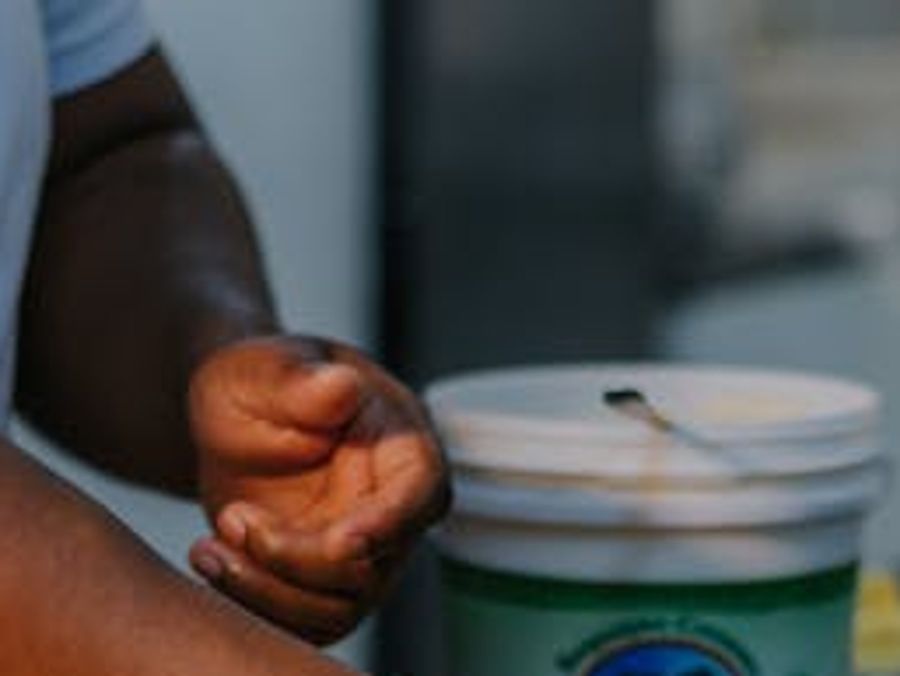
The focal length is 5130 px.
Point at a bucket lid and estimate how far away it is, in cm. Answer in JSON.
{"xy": [656, 422], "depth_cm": 204.0}
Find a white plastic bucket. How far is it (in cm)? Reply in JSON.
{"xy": [663, 565], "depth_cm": 201.6}
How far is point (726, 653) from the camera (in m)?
2.023
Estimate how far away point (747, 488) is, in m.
2.008
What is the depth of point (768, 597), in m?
2.023
